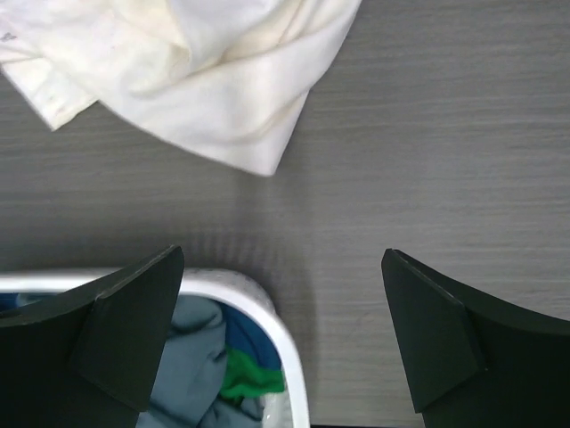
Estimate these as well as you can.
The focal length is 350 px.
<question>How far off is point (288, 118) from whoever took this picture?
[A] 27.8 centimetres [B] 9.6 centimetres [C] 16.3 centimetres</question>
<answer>[A] 27.8 centimetres</answer>
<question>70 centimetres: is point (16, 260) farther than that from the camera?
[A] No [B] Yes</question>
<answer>[A] No</answer>
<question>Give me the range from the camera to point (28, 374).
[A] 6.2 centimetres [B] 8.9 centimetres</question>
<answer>[A] 6.2 centimetres</answer>
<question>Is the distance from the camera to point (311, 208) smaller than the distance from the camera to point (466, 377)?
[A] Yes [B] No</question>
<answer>[B] No</answer>
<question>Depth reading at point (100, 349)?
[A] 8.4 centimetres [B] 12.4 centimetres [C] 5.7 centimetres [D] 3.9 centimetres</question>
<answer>[A] 8.4 centimetres</answer>
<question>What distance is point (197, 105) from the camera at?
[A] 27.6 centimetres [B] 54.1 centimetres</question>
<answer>[A] 27.6 centimetres</answer>
